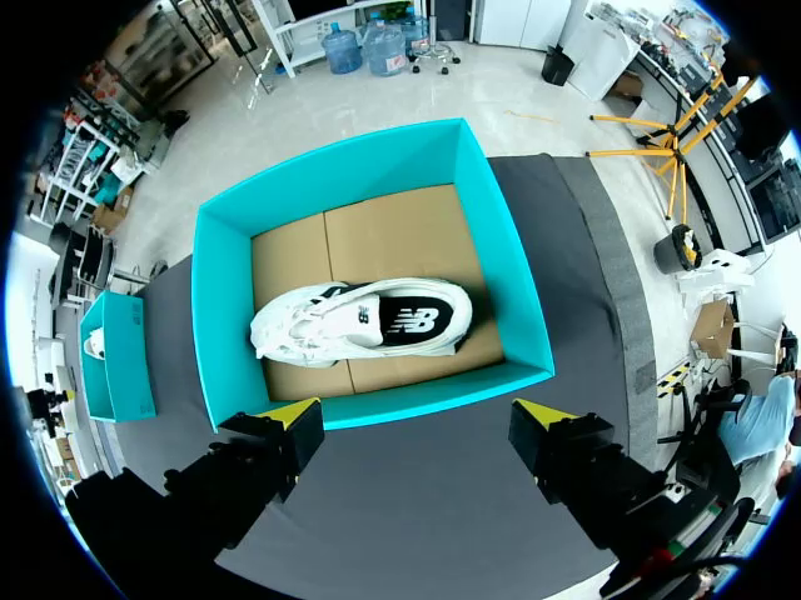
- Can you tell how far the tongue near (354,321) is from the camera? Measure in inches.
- 10.3 inches
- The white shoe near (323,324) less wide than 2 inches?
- no
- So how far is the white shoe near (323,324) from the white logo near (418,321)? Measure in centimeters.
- 10.8 centimeters
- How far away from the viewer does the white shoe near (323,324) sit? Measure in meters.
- 0.269 meters
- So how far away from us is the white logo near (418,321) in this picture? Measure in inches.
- 12.0 inches
